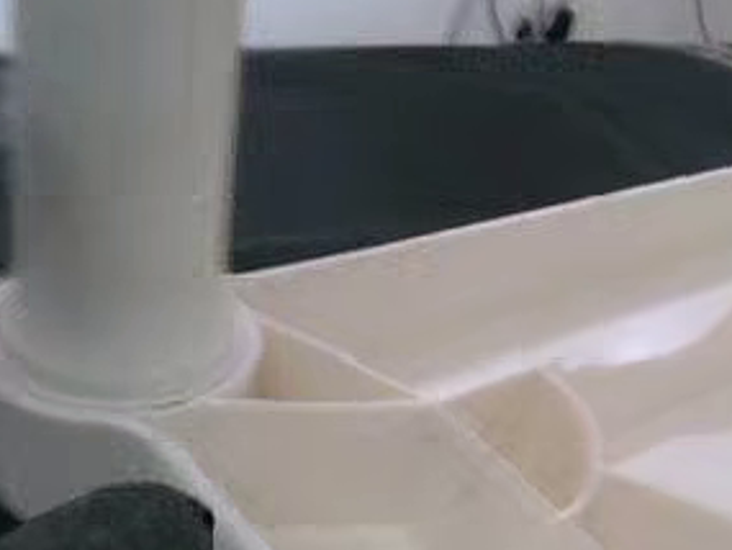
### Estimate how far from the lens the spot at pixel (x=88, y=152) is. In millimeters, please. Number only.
173

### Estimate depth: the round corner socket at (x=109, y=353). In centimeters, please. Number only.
18.8

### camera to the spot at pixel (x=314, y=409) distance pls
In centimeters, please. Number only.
19.6

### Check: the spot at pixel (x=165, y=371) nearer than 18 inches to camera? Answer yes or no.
yes

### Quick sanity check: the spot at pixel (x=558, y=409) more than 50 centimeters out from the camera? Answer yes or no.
no

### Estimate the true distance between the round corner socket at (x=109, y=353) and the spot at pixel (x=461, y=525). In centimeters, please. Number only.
7.2

